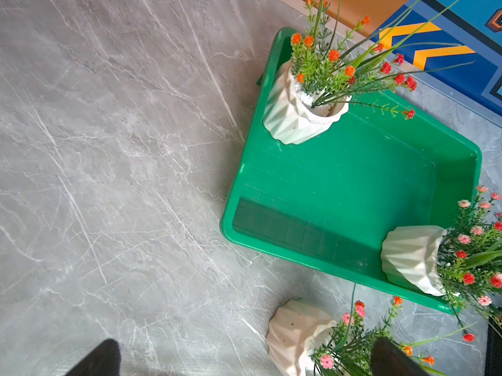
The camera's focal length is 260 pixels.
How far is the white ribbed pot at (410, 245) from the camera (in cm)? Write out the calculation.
Physical size: about 7.5 cm
Edge pixels: (381, 259), (437, 260)
Size in pixels = sqrt((437 - 381)^2 + (260 - 259)^2) = 56 px
Distance from the camera = focal length * physical size / size in pixels = 260 * 7.5 / 56 = 34.8 cm
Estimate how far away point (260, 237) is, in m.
0.340
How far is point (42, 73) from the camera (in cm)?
27.9
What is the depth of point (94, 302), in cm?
28.0
